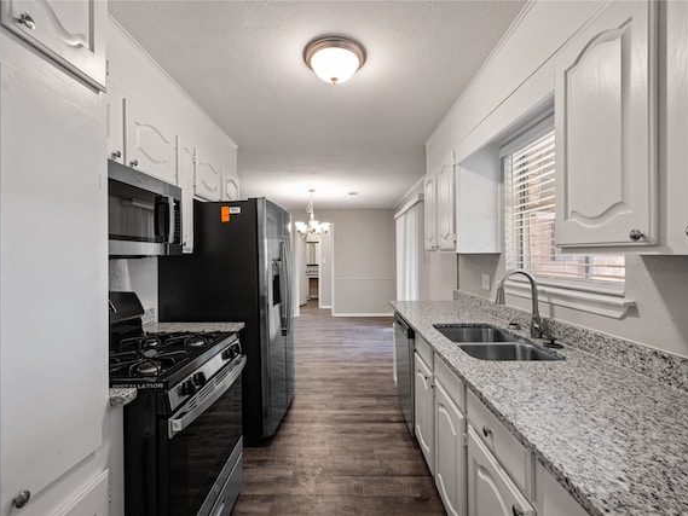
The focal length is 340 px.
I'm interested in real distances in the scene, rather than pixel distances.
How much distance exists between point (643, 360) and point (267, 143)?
10.3ft

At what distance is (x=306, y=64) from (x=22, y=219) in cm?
167

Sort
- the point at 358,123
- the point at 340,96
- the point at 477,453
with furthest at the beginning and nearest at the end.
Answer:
the point at 358,123 > the point at 340,96 > the point at 477,453

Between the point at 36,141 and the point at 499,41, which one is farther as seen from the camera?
the point at 499,41

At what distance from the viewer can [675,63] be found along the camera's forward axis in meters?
0.82

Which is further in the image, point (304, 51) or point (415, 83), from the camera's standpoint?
point (415, 83)

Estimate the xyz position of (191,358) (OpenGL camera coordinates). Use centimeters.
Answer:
(-66, -43, -146)

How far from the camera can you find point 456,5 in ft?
5.15

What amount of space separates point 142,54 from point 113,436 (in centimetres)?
189

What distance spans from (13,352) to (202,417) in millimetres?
862

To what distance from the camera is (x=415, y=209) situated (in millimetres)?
5585

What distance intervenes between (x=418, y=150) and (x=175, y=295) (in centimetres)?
273

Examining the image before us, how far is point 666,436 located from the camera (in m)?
0.84

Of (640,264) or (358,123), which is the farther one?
(358,123)

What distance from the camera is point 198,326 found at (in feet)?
7.42

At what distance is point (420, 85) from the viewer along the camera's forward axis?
89.8 inches

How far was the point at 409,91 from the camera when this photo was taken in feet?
7.73

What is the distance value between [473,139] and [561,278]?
3.36 feet

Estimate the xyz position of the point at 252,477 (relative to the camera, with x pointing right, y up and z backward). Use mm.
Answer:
(-570, -1359, -2112)

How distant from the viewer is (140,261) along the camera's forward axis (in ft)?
7.50

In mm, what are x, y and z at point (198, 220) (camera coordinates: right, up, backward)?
(-1041, 267, -2437)

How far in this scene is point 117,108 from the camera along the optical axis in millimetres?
1619

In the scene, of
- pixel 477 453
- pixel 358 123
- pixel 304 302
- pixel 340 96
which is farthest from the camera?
pixel 304 302
